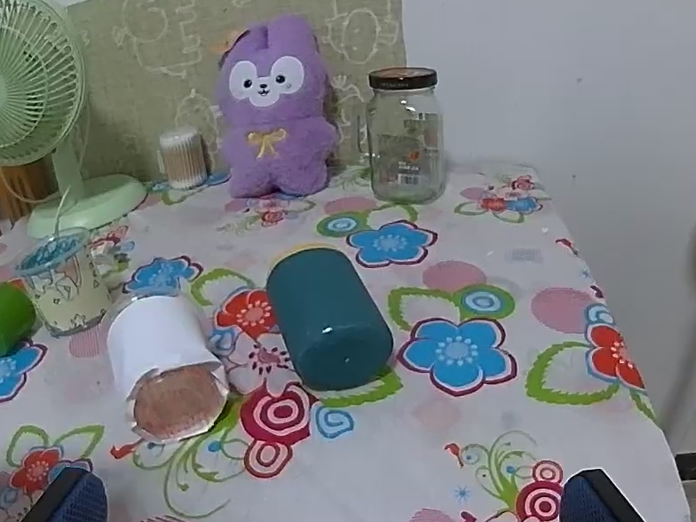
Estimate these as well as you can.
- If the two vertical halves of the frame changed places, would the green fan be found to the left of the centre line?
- no
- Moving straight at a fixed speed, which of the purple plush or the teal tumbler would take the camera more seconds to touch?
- the purple plush
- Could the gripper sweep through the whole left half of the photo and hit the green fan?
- yes
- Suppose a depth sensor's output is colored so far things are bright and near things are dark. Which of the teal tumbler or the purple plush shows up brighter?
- the purple plush
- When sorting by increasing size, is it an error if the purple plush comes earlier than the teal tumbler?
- yes
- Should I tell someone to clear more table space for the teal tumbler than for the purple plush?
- no
